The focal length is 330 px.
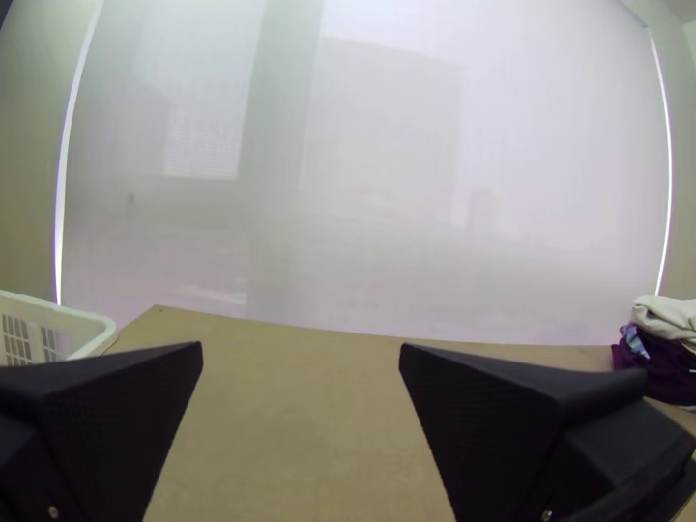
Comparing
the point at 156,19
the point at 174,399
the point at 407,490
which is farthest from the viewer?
the point at 156,19

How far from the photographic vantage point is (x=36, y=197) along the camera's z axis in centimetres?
56.3

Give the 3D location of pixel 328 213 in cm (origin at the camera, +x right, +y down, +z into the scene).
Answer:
(-3.8, -9.4, 65.2)

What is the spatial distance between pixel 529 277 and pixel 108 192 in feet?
3.278

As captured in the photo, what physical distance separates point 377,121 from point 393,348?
1.430 ft

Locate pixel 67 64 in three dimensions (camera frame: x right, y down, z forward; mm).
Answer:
(-678, -514, 499)

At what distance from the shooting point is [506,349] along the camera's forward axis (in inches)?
19.81

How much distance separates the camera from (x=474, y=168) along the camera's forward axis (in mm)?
667

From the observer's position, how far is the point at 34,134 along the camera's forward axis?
20.72 inches

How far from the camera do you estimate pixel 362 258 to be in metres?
0.677

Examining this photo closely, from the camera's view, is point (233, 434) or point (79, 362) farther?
point (233, 434)

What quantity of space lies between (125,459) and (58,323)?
1.672 feet

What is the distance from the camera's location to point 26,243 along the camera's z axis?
1.906ft

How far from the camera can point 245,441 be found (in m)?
0.225

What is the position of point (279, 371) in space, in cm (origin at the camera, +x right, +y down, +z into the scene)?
(-7.1, 11.9, 33.8)

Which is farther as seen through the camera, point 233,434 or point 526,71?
point 526,71

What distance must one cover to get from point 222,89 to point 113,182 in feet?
1.035

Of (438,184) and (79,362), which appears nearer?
(79,362)

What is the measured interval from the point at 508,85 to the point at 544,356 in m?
0.584

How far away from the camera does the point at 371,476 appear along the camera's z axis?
0.214 metres

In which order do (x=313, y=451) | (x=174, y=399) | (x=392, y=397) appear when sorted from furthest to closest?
(x=392, y=397)
(x=313, y=451)
(x=174, y=399)

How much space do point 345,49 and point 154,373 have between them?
0.697 m

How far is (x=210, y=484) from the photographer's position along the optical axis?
172 millimetres
